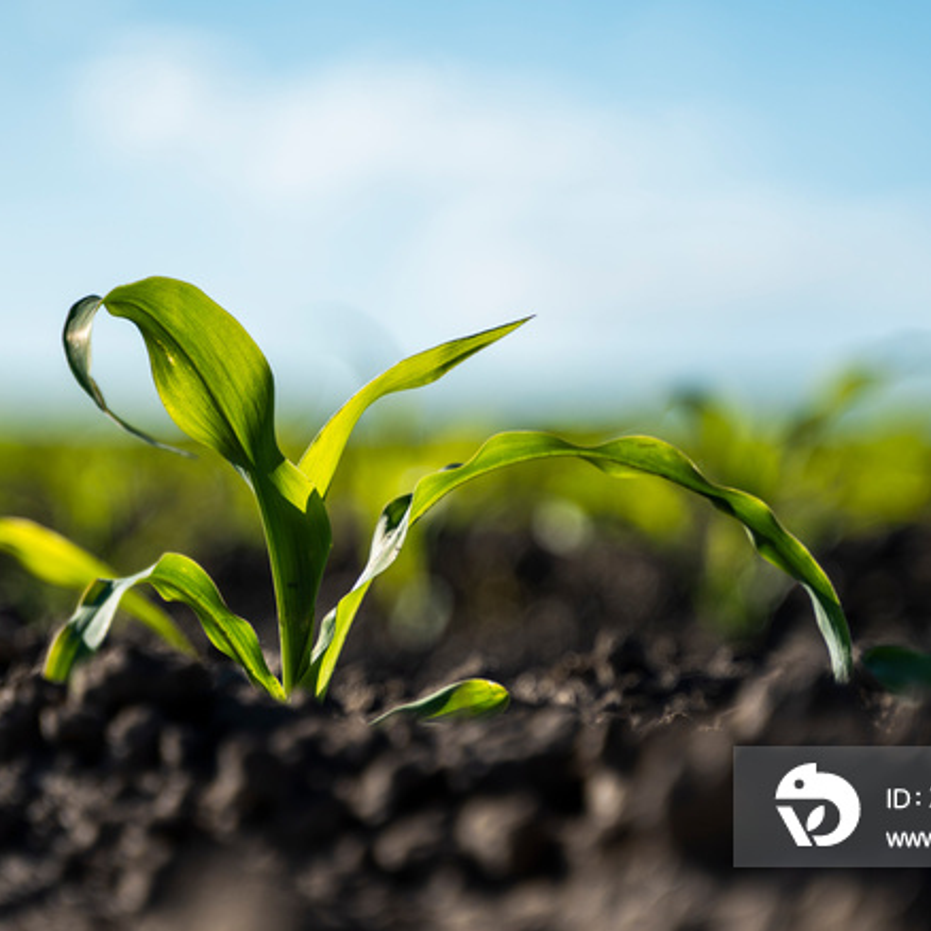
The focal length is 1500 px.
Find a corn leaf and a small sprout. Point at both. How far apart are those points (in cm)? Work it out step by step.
Corn leaf: pixel (611, 462), depth: about 34.4 cm
Small sprout: pixel (300, 489), depth: about 34.5 cm
Difference in the image plane: about 7.2 cm
Depth difference = 34.5 - 34.4 = 0.1 cm
Straight-line distance = sqrt(difference in the image plane^2 + depth difference^2) = sqrt(7.2^2 + 0.1^2) = 7.2 cm
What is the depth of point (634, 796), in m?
0.259
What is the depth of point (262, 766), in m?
0.274
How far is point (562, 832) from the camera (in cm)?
26.1
